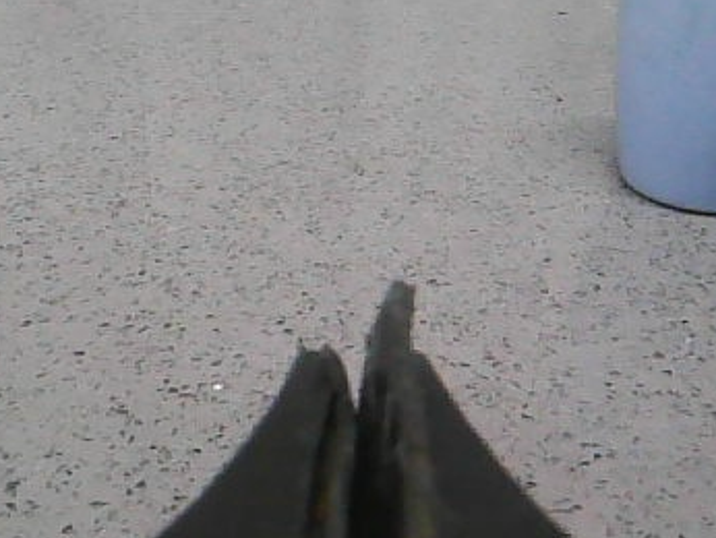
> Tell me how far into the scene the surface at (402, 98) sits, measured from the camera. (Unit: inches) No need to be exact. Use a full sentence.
The surface at (402, 98) sits 18 in from the camera.
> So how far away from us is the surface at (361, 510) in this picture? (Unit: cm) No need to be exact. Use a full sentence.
The z-distance from the camera to the surface at (361, 510) is 11 cm.
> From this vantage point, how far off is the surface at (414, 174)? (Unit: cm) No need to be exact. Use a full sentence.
The surface at (414, 174) has a depth from the camera of 38 cm.
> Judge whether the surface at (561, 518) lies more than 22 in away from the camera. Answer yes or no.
no
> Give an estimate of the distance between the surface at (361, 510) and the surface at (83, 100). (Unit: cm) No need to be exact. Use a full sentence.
Measured point to point, the surface at (361, 510) and the surface at (83, 100) are 35 cm apart.
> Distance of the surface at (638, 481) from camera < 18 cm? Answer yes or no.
no
